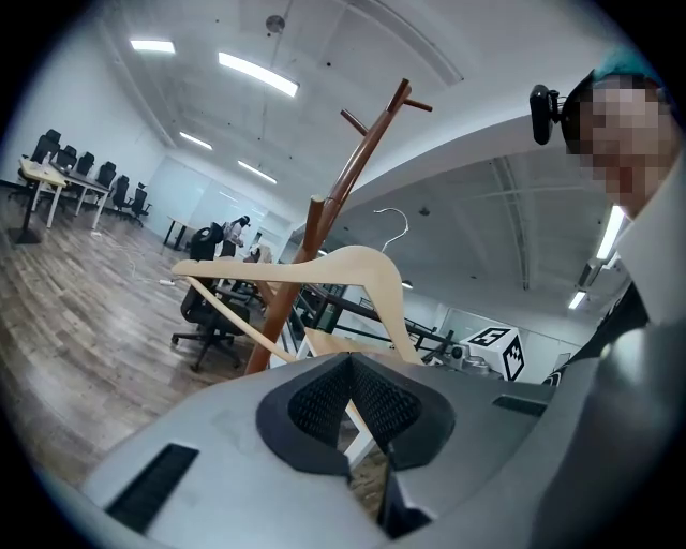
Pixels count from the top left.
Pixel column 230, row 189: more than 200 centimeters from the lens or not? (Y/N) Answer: Y
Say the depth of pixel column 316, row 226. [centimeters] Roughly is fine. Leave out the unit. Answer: 21
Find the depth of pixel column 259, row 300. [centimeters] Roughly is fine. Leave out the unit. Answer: 326
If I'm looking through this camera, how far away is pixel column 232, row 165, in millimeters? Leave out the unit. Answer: 4299
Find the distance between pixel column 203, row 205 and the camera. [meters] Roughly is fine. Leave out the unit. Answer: 3.84
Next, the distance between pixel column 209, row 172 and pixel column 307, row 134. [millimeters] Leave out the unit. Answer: 3767
